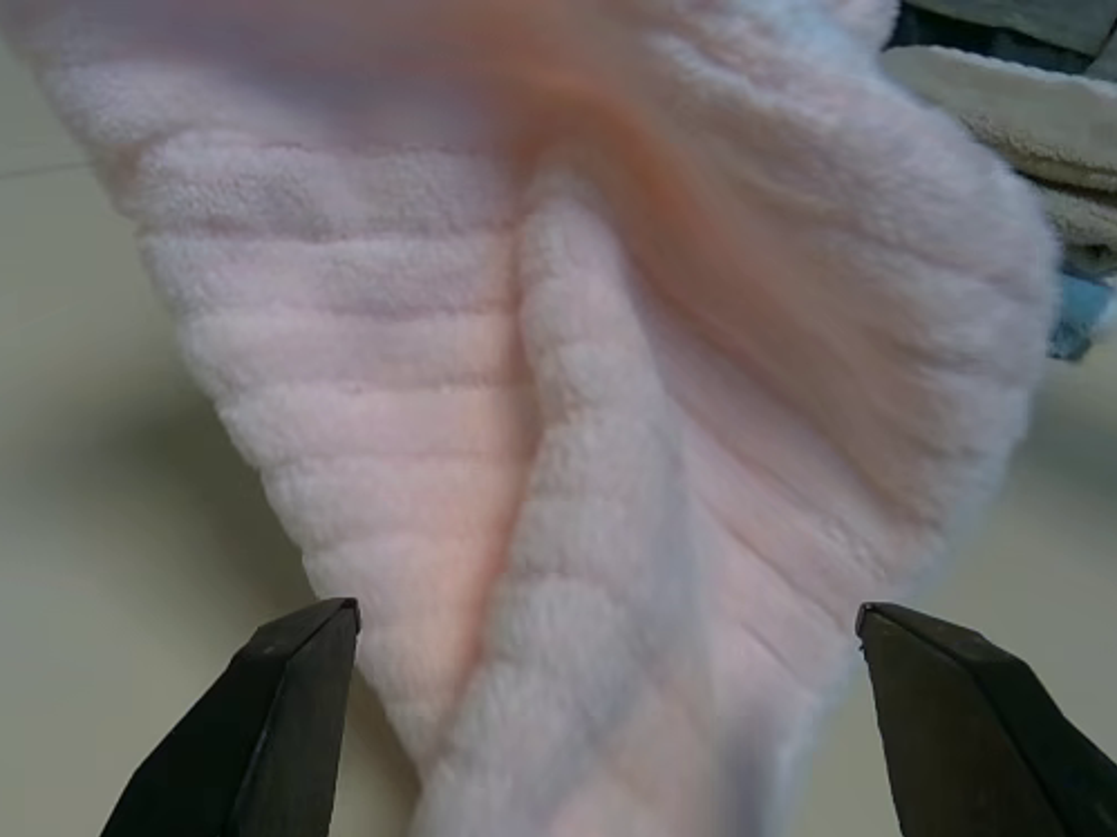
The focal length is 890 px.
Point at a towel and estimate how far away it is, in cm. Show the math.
Pixel: (612, 330)
Opposite edges: (285, 521), (1034, 206)
Apparent size = √((1034 - 285)² + (521 - 206)²) = 813 px
Physical size ≈ 14.5 cm
Distance = focal length · physical size / apparent size = 890 · 14.5 / 813 = 15.9 cm
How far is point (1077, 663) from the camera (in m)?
0.22
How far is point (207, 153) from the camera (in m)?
0.16
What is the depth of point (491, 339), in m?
0.18
